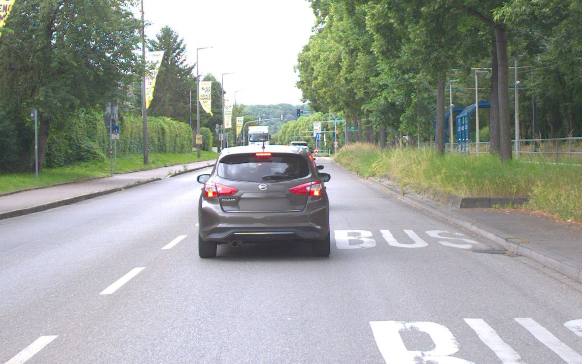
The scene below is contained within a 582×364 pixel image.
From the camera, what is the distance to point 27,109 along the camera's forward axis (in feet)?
190

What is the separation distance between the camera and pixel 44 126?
61.5 metres

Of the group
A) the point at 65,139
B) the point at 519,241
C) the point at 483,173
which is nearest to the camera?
the point at 519,241

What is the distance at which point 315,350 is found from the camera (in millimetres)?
9949

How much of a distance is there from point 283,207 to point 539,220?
810 centimetres

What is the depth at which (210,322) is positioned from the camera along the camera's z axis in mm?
11362

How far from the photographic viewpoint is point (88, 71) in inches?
2274

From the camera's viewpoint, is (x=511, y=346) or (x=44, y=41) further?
(x=44, y=41)

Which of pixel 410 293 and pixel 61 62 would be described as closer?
pixel 410 293

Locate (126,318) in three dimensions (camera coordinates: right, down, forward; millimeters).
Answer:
(-1449, 1195, 11681)

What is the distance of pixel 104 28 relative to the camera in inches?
2138

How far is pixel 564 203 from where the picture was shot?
25.6 meters

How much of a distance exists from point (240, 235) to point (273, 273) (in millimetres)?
1180

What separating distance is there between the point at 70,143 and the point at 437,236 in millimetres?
51962

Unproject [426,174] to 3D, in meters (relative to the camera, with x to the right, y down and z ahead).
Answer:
(4.01, -0.23, 39.09)

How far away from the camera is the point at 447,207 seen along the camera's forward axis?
29762 millimetres

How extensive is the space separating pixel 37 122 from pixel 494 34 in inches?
1073

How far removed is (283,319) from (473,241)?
9.41 m

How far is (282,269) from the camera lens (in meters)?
16.2

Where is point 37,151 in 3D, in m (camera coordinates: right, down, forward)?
(-11.76, -1.40, 61.25)

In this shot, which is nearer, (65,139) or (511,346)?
(511,346)

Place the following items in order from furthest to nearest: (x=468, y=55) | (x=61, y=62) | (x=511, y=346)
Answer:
(x=61, y=62) > (x=468, y=55) > (x=511, y=346)

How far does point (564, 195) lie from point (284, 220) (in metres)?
10.7
